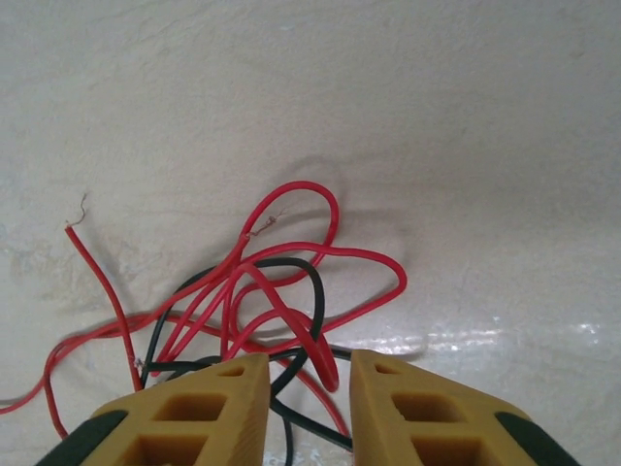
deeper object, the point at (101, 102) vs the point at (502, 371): the point at (101, 102)
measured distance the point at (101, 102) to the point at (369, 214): 13 centimeters
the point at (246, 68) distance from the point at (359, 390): 12 centimeters
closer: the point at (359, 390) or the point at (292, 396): the point at (359, 390)
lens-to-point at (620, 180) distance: 12 centimeters
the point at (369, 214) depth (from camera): 14 centimeters
